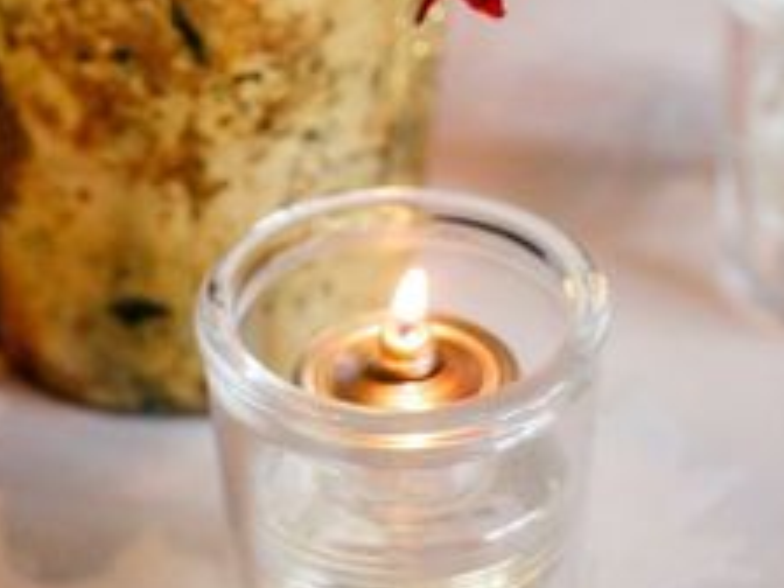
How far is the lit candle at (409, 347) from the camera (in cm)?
58.2
